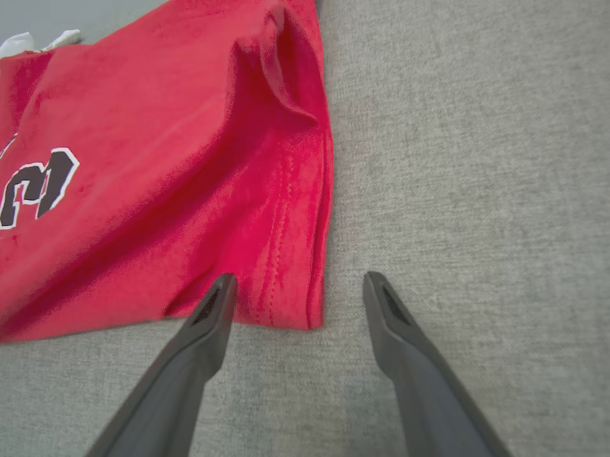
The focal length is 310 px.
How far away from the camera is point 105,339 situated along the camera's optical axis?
0.418 feet

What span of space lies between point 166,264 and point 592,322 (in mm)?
135

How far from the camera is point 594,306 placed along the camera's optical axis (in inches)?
3.13

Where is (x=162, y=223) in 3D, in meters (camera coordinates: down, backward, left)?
(-0.002, -0.125, 0.058)

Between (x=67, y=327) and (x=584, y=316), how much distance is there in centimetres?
18.7

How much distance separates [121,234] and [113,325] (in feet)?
0.13

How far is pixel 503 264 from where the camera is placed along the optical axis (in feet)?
0.30

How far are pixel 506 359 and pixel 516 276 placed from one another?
0.074 feet

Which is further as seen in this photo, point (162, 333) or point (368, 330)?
point (162, 333)

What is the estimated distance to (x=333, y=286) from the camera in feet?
0.34

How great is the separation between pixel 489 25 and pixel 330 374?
5.77 inches

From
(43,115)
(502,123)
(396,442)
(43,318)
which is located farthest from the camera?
(43,115)

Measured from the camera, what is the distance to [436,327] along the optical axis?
9.0 cm

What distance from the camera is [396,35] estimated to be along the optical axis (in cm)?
14.0

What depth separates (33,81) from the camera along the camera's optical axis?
212 mm

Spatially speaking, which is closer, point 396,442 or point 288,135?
point 396,442

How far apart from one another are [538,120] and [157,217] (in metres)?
0.14

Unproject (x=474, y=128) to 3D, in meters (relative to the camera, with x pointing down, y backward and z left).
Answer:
(-0.035, -0.109, -0.059)

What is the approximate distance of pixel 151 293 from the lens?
12.1cm

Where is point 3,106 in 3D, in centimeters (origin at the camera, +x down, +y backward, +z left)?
(-8.9, -20.9, 21.8)

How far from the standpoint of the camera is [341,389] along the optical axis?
0.09 meters

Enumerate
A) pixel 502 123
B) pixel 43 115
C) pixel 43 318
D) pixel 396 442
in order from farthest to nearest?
pixel 43 115, pixel 43 318, pixel 502 123, pixel 396 442
